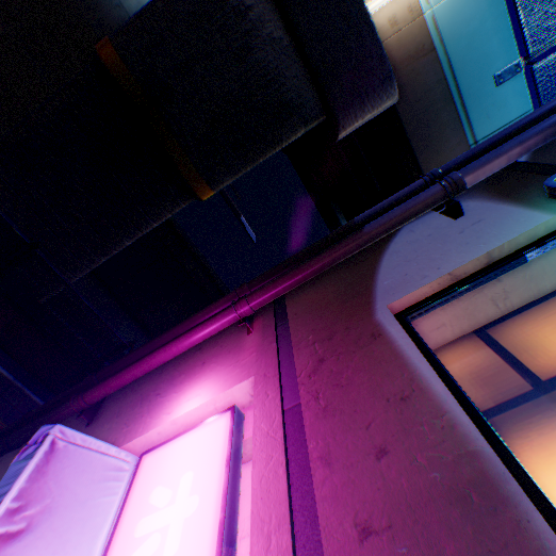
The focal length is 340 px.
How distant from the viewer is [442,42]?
712cm

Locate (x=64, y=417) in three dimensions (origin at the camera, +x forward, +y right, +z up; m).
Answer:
(4.35, -2.80, -1.83)

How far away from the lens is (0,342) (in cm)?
671

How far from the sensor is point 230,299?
428cm

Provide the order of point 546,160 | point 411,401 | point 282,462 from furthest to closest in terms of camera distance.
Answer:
1. point 546,160
2. point 282,462
3. point 411,401

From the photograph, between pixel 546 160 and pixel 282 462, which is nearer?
pixel 282 462

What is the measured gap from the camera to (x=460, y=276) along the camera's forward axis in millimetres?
2897

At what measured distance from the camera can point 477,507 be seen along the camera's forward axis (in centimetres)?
143

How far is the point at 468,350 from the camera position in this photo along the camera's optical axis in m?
2.90

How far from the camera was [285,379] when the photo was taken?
2873 mm

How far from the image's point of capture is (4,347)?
6.76 m

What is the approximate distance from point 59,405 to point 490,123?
9848mm

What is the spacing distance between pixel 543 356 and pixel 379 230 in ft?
5.80

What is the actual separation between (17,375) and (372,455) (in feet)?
24.9

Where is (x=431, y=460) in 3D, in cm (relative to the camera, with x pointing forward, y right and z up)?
(169, 77, -92)

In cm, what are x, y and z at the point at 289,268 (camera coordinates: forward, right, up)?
(415, 13, 10)

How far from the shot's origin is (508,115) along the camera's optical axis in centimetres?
769

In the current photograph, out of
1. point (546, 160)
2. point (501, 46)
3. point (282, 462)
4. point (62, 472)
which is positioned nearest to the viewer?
point (282, 462)

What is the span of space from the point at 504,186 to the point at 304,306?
2.37 m

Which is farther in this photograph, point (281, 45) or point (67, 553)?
point (281, 45)

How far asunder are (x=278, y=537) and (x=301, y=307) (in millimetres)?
2292

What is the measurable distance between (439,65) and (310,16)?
118 inches
